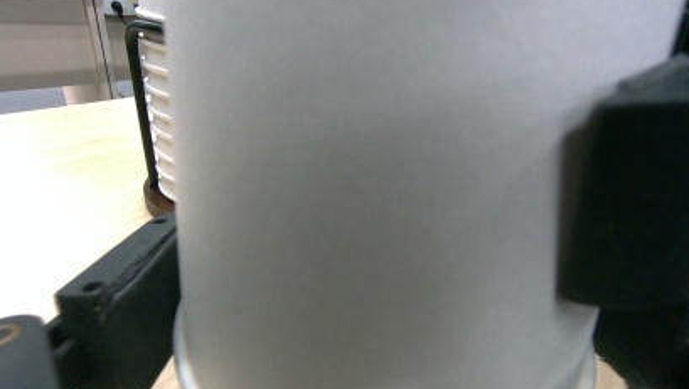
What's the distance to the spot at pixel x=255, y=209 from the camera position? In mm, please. 47 millimetres
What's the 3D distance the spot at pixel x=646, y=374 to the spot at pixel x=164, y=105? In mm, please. 245 millimetres
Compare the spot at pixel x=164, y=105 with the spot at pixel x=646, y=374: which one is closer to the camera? The spot at pixel x=646, y=374
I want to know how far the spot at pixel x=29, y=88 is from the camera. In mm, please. 1320 millimetres
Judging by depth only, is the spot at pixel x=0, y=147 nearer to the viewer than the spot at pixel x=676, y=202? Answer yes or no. No
